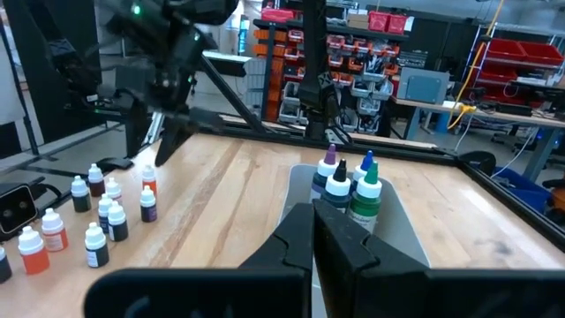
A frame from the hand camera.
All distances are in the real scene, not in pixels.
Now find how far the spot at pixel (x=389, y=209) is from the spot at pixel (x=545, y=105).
About 431.3 centimeters

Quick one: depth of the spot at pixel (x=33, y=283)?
About 26.9 centimeters

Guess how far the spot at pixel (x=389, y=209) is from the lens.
About 35.6 centimeters

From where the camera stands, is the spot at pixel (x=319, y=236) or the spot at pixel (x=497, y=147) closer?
The spot at pixel (x=319, y=236)

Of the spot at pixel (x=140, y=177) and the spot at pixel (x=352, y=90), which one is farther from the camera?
The spot at pixel (x=352, y=90)

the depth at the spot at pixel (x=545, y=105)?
About 338.7 centimeters

